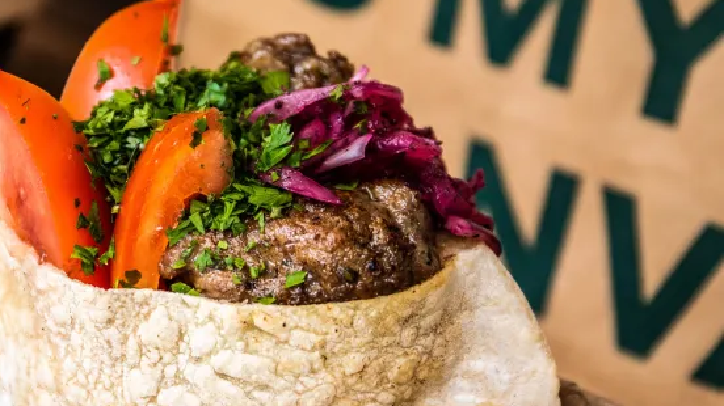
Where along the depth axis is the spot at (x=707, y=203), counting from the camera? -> Around 58.2 centimeters.
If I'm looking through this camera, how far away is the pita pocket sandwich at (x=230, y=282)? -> Around 43.3 centimeters.
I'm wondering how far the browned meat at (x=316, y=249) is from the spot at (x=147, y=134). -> Around 4.6 centimeters.
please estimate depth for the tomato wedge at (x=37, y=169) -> Around 44.2 centimeters.
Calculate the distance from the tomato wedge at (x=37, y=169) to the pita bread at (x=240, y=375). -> Around 5.8 centimeters.
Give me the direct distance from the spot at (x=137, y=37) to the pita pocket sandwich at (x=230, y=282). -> Around 7.4 centimeters.
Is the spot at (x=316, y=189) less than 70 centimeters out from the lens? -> Yes.
